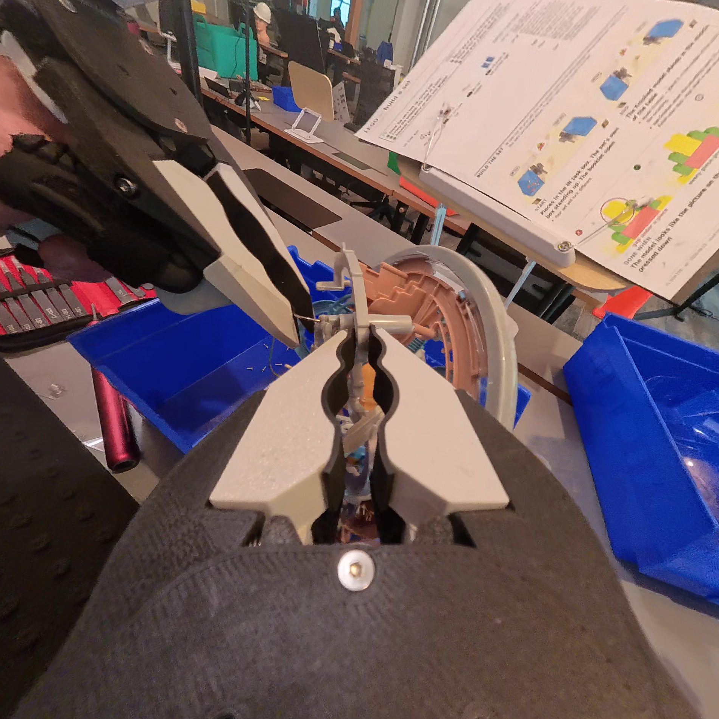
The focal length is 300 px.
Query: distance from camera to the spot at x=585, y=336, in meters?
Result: 2.48 meters
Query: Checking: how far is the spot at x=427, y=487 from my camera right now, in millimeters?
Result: 66 millimeters
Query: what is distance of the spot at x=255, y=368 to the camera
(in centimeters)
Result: 33 centimeters
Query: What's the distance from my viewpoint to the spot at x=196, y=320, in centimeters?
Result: 27 centimeters
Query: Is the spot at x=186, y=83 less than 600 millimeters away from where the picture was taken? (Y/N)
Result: N
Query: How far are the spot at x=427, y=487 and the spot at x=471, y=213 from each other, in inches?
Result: 15 inches
